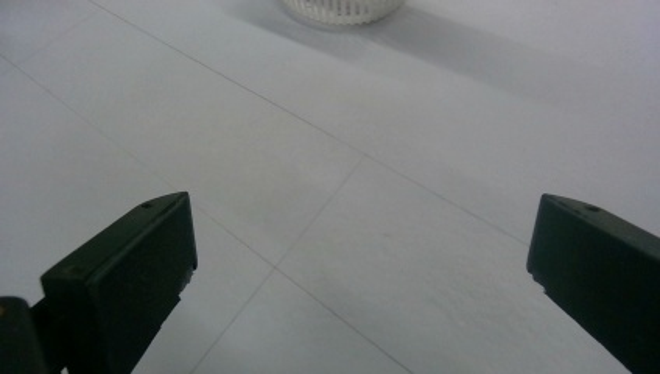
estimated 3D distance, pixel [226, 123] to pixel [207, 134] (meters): 0.015
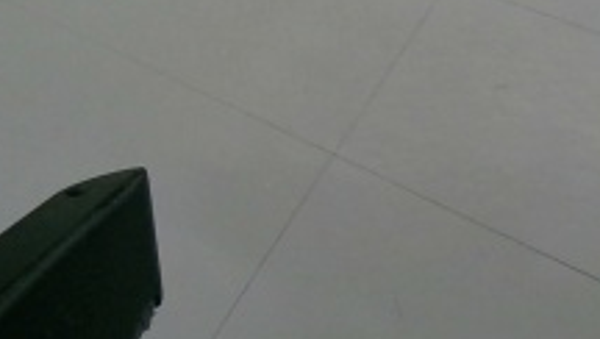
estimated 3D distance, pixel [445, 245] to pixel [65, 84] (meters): 0.166
